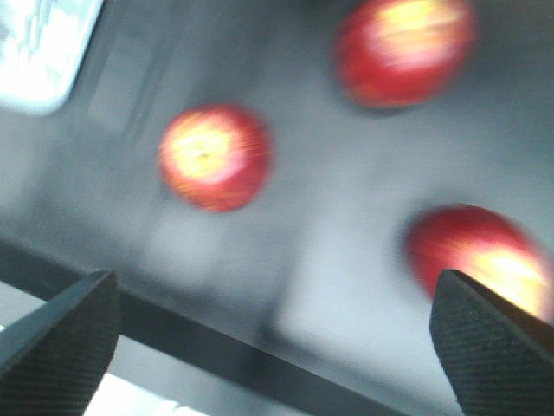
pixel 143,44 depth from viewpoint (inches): 12.2
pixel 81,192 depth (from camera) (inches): 12.2
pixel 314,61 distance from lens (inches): 12.4
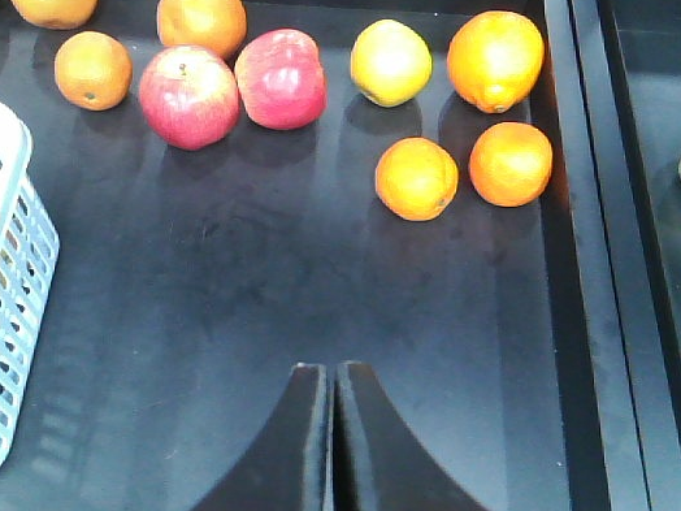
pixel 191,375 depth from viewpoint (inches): 20.6
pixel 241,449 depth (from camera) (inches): 19.4
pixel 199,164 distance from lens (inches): 25.1
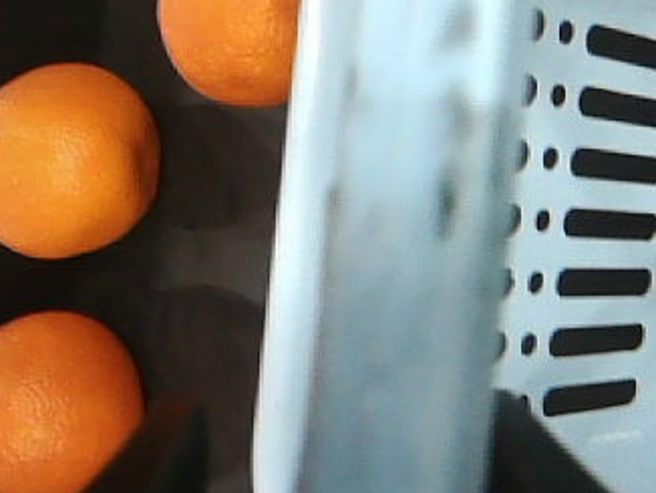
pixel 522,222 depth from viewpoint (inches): 9.9
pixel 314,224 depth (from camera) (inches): 8.1
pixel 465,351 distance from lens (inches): 3.3
